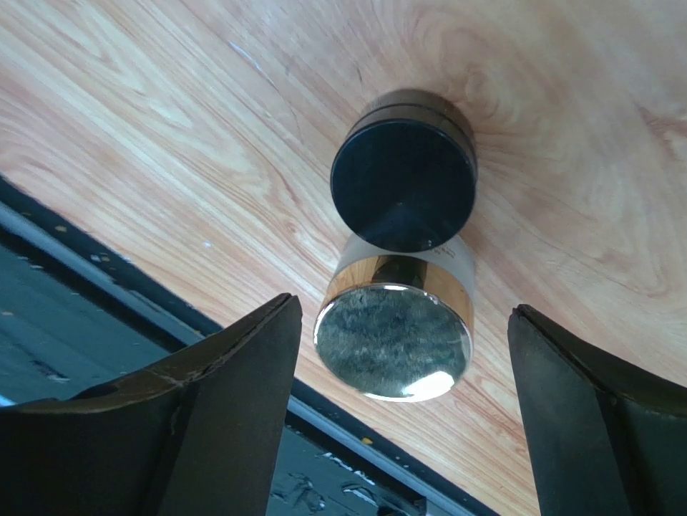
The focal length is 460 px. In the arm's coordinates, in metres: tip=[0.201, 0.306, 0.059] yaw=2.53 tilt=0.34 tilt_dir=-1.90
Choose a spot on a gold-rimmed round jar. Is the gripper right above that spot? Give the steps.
Gold-rimmed round jar: at (393, 323)
Spot straight below the gripper: (403, 309)
Gap right in the picture ≈ -0.003 m
Gap up in the picture ≈ -0.005 m
Picture right, in the arm's axes = (cos(yaw), sin(yaw)) = (cos(2.53), sin(2.53)) = (-0.819, 0.574)
Picture up, in the arm's axes = (-sin(yaw), cos(yaw)) = (-0.574, -0.819)
Move = gap right × picture right + gap up × picture up = -0.003 × (-0.819, 0.574) + (-0.005) × (-0.574, -0.819) = (0.005, 0.002) m
Goal = tip + move = (0.201, 0.306) + (0.005, 0.002) = (0.206, 0.308) m
Length of the move = √(0.005² + 0.002²) = 0.005 m
Lined up (within 0.02 m)? 0.005 < 0.02, so yes
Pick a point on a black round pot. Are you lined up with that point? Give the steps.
Black round pot: at (405, 170)
Spot straight below the gripper: (403, 309)
Gap right in the picture ≈ 0.000 m
Gap up in the picture ≈ 0.043 m
Picture right, in the arm's axes = (cos(yaw), sin(yaw)) = (cos(2.53), sin(2.53)) = (-0.819, 0.574)
Picture up, in the arm's axes = (-sin(yaw), cos(yaw)) = (-0.574, -0.819)
Move = gap right × picture right + gap up × picture up = 0.000 × (-0.819, 0.574) + 0.043 × (-0.574, -0.819) = (-0.025, -0.035) m
Goal = tip + move = (0.201, 0.306) + (-0.025, -0.035) = (0.176, 0.271) m
Length of the move = √((-0.025)² + (-0.035)²) = 0.043 m
Lined up (within 0.02 m)? 0.043 ≥ 0.02, so no
